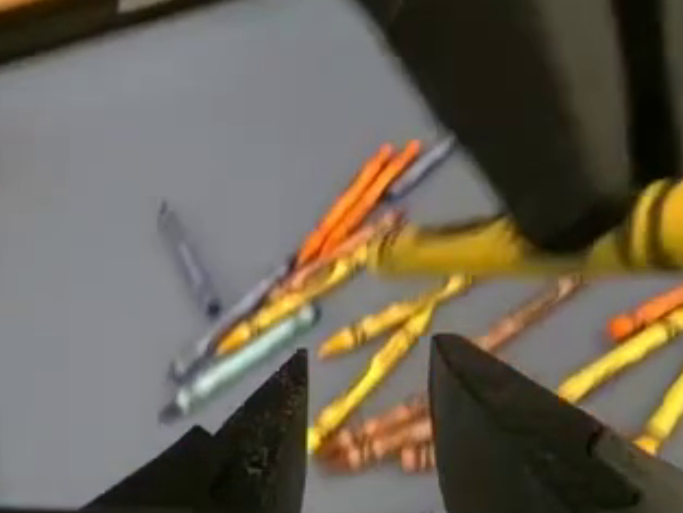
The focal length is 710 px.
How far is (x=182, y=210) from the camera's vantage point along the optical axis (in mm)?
416

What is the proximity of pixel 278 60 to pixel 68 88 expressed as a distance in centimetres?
16.4

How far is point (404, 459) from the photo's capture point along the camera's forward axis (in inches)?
11.51

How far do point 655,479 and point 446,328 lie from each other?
0.27 m

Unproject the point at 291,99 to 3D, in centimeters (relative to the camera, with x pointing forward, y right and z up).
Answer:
(46.8, -3.4, 10.4)

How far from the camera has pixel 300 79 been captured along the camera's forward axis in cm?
48.1

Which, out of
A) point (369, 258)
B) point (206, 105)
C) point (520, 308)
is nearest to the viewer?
point (520, 308)

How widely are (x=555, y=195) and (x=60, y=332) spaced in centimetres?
34.6

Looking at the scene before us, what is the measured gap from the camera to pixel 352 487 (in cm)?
29.3

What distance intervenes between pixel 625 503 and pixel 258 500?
1.21 inches

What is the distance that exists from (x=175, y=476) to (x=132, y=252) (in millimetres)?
356

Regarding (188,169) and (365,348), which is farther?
(188,169)

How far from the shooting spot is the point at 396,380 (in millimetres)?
323

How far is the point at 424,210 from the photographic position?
1.268 ft

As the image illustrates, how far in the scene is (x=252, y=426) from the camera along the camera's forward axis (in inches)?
2.88

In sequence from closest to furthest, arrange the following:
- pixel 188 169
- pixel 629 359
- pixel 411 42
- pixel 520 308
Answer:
pixel 411 42 → pixel 629 359 → pixel 520 308 → pixel 188 169

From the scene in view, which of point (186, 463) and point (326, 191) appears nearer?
point (186, 463)

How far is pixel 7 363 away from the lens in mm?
361

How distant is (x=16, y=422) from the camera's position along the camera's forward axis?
336 millimetres

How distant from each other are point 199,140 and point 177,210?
0.06 metres

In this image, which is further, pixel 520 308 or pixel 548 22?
pixel 520 308

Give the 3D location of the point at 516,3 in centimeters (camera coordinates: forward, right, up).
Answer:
(7.3, 1.7, 2.6)

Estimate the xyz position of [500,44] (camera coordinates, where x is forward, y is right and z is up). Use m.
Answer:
(0.076, 0.017, 0.022)
